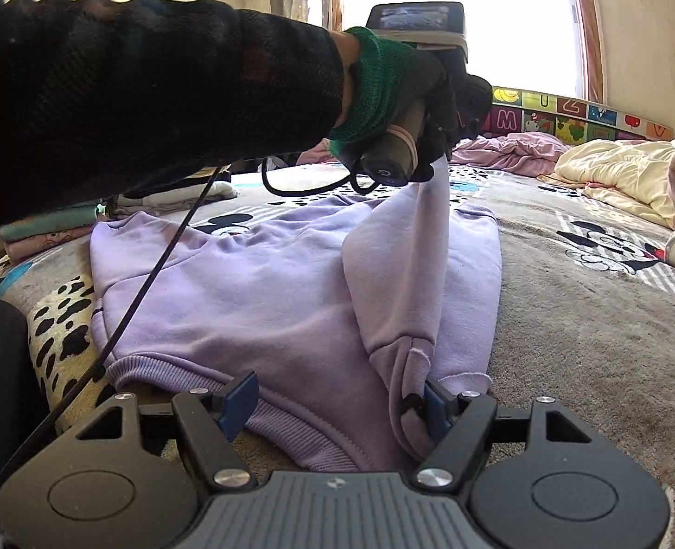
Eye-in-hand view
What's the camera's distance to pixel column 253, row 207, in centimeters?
approximately 55.9 centimeters

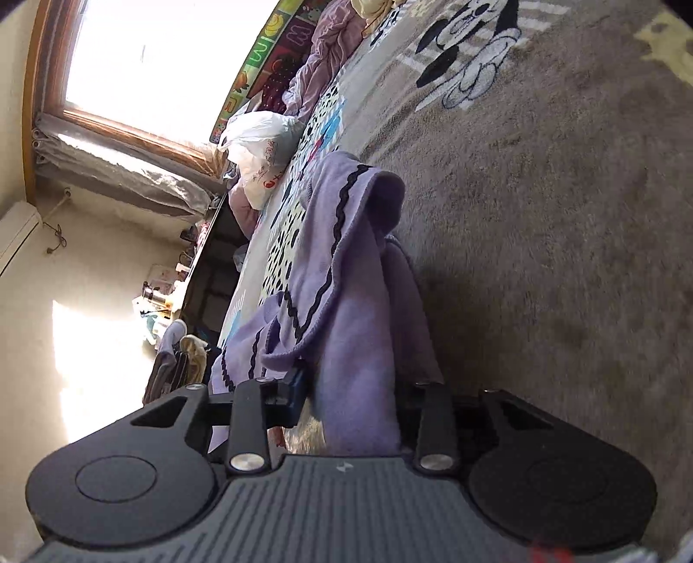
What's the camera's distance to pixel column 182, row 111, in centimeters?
approximately 152.9 centimeters

